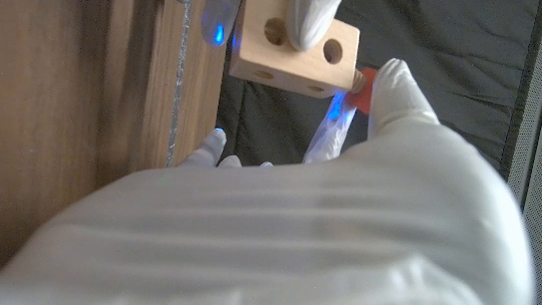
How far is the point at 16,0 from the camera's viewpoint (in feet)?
0.257

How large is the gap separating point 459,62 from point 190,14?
68.7cm

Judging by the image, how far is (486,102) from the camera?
60.0 cm

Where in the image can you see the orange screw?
[362,81]

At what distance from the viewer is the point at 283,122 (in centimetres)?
52.9

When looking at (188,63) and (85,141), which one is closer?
(85,141)

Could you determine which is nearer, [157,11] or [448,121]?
[157,11]

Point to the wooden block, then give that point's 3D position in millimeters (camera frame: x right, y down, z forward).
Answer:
[291,48], at (11, -49, 111)

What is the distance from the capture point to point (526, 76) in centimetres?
60.7

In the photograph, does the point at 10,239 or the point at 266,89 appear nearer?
the point at 10,239

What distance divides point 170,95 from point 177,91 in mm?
20

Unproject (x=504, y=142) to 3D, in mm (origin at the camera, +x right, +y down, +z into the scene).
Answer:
(661, -27, 615)

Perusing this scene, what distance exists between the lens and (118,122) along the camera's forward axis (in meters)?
0.147

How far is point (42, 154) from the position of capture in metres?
0.097

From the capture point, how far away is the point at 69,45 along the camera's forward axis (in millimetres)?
102

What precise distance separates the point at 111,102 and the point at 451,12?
77.7cm

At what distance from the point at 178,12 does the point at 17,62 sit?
16.1cm

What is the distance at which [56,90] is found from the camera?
0.325 ft

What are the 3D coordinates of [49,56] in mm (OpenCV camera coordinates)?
(-92, -37, 93)
